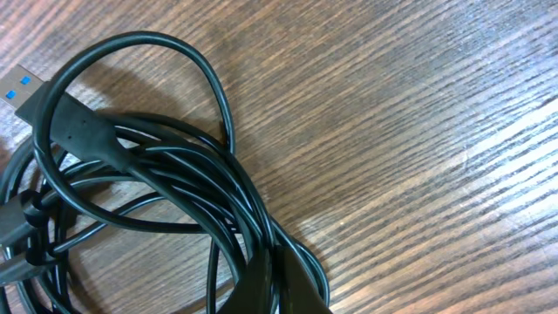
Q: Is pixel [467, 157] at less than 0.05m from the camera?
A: No
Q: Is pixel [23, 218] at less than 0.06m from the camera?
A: No
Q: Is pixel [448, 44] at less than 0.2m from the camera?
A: Yes
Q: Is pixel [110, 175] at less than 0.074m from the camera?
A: No
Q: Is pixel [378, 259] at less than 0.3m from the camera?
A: Yes
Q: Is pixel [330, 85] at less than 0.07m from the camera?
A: No
